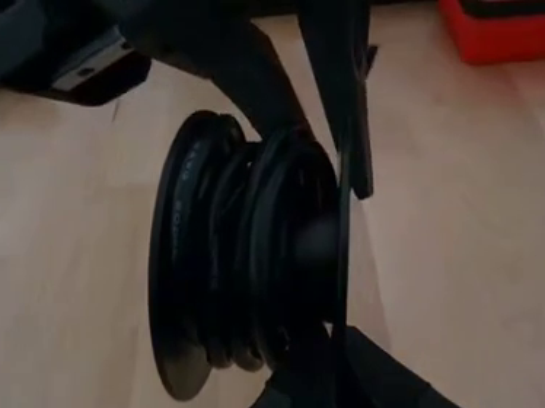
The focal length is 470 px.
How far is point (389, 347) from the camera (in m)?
0.235
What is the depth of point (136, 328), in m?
0.252
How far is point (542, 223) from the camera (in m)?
0.270
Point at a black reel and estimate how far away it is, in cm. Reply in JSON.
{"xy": [242, 274], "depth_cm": 10.8}
